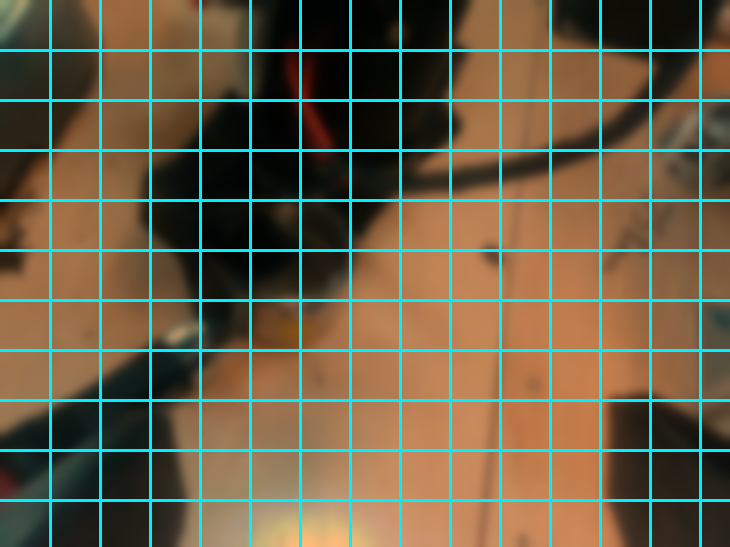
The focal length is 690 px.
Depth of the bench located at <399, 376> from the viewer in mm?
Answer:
318
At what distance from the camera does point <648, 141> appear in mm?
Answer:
422
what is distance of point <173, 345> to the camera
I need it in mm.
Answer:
281
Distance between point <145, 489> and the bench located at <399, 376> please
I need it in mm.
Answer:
219
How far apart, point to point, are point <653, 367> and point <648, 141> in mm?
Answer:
153
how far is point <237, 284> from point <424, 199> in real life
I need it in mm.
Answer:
164
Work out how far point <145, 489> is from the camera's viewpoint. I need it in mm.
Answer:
105
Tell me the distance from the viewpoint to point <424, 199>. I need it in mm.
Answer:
371
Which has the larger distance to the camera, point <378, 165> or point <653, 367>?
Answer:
point <653, 367>
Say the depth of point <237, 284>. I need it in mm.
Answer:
232
